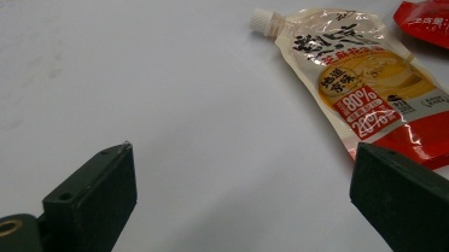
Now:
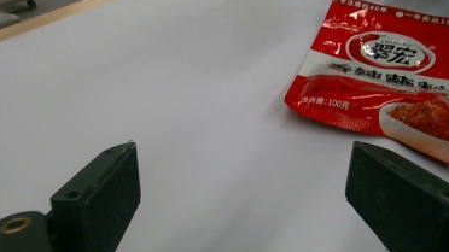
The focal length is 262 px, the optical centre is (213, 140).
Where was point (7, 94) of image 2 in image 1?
[98, 11]
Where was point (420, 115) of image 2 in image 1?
out of view
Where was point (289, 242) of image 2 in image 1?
hidden
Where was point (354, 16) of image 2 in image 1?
out of view
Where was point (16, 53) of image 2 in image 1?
out of view
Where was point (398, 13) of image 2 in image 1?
out of view
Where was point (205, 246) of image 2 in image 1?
[298, 152]
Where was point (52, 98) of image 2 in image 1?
[139, 16]
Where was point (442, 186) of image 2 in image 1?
on the gripper
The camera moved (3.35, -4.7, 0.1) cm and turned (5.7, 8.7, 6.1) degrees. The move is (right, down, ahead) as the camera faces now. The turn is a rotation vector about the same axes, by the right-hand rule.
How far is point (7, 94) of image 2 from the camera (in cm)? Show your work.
Match in image 1: (98, 11)
Lens distortion: small
With the camera's turn undone = (98, 11) rotated by (-5.7, -8.7, -6.1) degrees = (40, 48)
Parallax in y = 48 - 94 = -46 px
Pixels from centre = 48 - 140 = -92 px
Depth = (focal length · move down - pixels from centre · move ahead) / parallax = (262 · (-4.7) - (-92) · 0.1) / (-46) = (-1231.4 - (-9.2)) / (-46) = -1222.2 / (-46) = 26.6 cm
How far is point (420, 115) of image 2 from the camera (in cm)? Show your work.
Match in image 1: out of view, so can't triangulate
Depth by eye ≈ 19.5 cm
